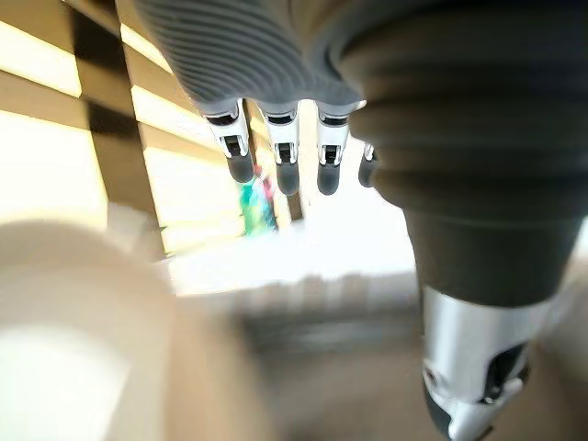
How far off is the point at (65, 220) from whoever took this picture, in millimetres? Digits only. 95
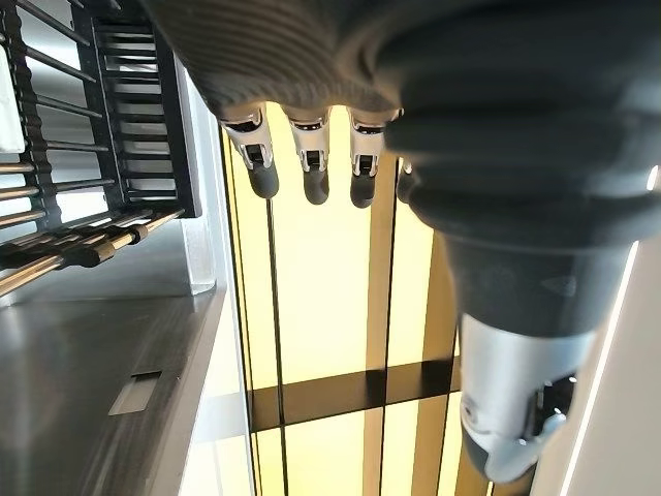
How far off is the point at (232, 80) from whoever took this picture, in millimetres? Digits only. 78
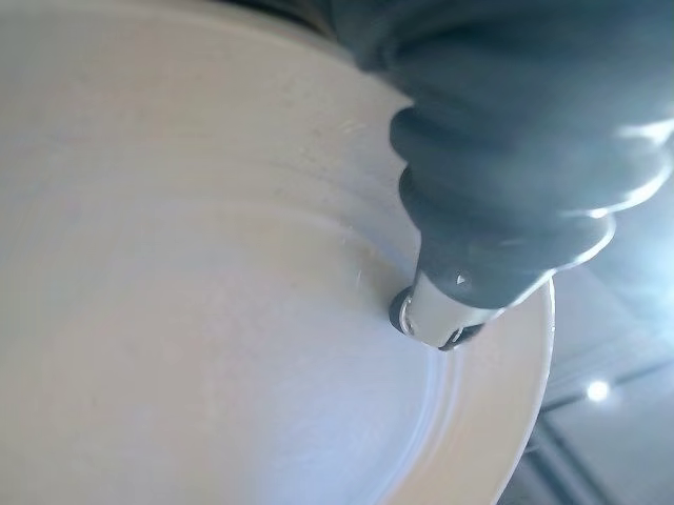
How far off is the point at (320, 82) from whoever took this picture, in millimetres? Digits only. 148
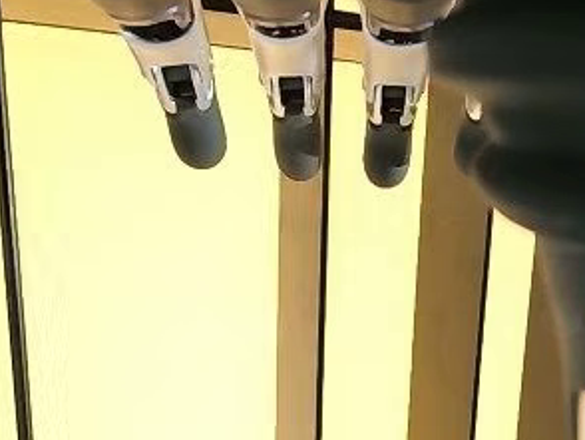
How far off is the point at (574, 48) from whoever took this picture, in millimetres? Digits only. 53
